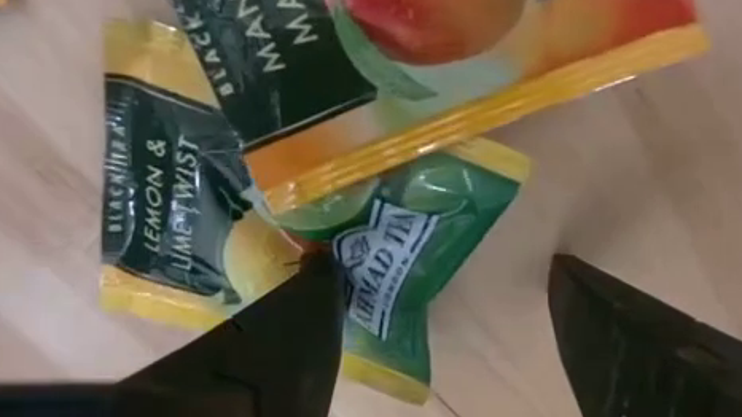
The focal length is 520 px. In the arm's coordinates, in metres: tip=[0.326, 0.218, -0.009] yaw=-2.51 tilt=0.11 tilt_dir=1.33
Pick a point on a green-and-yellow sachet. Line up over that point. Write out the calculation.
Green-and-yellow sachet: at (406, 265)
Going straight down, the gripper lands at: (453, 280)
Gap right in the image ≈ -0.009 m
Gap up in the image ≈ 0.011 m
Image right, in the arm's axes = (cos(yaw), sin(yaw)) = (cos(-2.51), sin(-2.51)) = (-0.807, -0.590)
Image up, in the arm's axes = (-sin(yaw), cos(yaw)) = (0.590, -0.807)
Move = gap right * image right + gap up * image up = -0.009 * (-0.807, -0.590) + 0.011 * (0.590, -0.807) = (0.014, -0.004) m
Goal = tip + move = (0.326, 0.218) + (0.014, -0.004) = (0.340, 0.214) m
Distance to move = sqrt(0.014^2 + (-0.004)^2) = 0.015 m
Already lined up (within 0.02 m)? 0.015 < 0.02, so yes
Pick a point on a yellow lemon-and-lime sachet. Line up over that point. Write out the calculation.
Yellow lemon-and-lime sachet: at (160, 214)
Going straight down, the gripper lands at: (453, 280)
Gap right in the image ≈ -0.056 m
Gap up in the image ≈ 0.018 m
Image right, in the arm's axes = (cos(yaw), sin(yaw)) = (cos(-2.51), sin(-2.51)) = (-0.807, -0.590)
Image up, in the arm's axes = (-sin(yaw), cos(yaw)) = (0.590, -0.807)
Move = gap right * image right + gap up * image up = -0.056 * (-0.807, -0.590) + 0.018 * (0.590, -0.807) = (0.056, 0.019) m
Goal = tip + move = (0.326, 0.218) + (0.056, 0.019) = (0.382, 0.237) m
Distance to move = sqrt(0.056^2 + 0.019^2) = 0.059 m
Already lined up (within 0.02 m)? 0.059 >= 0.02, so no
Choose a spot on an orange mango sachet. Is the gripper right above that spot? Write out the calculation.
Orange mango sachet: at (454, 21)
Going straight down, the gripper lands at: (453, 280)
Gap right in the image ≈ -0.002 m
Gap up in the image ≈ 0.053 m
Image right, in the arm's axes = (cos(yaw), sin(yaw)) = (cos(-2.51), sin(-2.51)) = (-0.807, -0.590)
Image up, in the arm's axes = (-sin(yaw), cos(yaw)) = (0.590, -0.807)
Move = gap right * image right + gap up * image up = -0.002 * (-0.807, -0.590) + 0.053 * (0.590, -0.807) = (0.033, -0.042) m
Goal = tip + move = (0.326, 0.218) + (0.033, -0.042) = (0.359, 0.176) m
Distance to move = sqrt(0.033^2 + (-0.042)^2) = 0.053 m
Lined up (within 0.02 m)? 0.053 >= 0.02, so no
